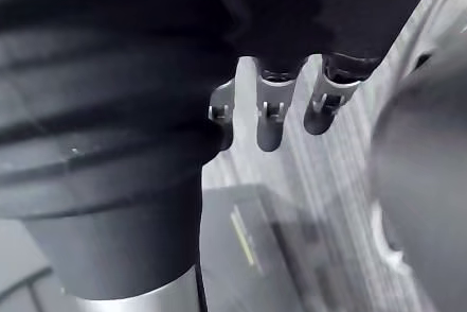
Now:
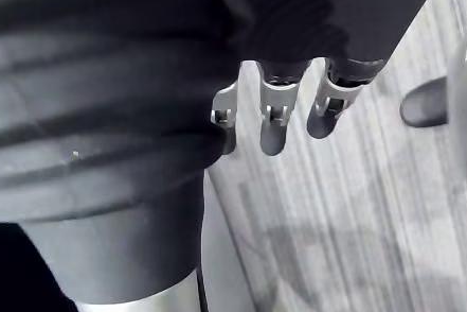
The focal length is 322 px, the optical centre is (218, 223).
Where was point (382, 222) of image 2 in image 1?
out of view
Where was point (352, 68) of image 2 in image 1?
on the gripper
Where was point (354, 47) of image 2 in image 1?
on the gripper
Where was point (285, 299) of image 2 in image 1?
out of view
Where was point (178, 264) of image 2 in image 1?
on the gripper
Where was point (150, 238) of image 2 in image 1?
on the gripper
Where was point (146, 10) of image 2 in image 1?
on the gripper
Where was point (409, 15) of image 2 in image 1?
on the gripper
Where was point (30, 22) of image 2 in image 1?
on the gripper
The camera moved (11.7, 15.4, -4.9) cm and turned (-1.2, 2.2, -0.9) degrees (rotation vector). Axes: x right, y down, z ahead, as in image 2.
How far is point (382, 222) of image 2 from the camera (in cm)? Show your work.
Same point in image 1: out of view, so can't triangulate
Estimated depth ≈ 55.8 cm
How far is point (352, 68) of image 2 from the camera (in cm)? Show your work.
Same point in image 1: it moves with the camera, so can't triangulate
Estimated depth ≈ 11.1 cm
